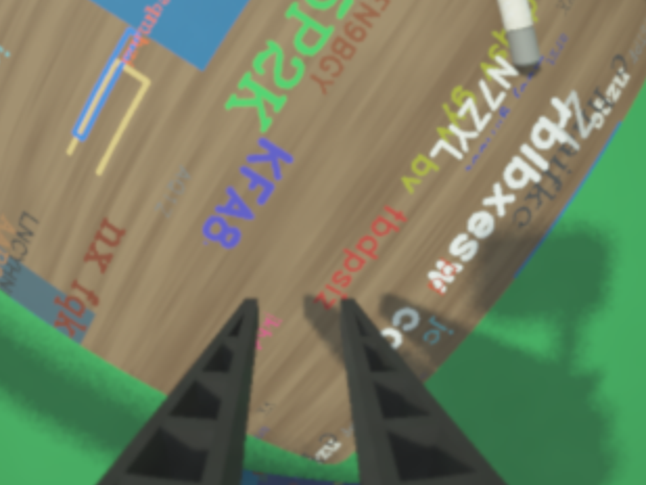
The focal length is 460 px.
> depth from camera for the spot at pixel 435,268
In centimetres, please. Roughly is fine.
18 centimetres
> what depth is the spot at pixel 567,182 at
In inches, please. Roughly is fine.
7 inches
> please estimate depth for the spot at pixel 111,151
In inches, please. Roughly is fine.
6 inches
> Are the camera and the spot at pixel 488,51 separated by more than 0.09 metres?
yep
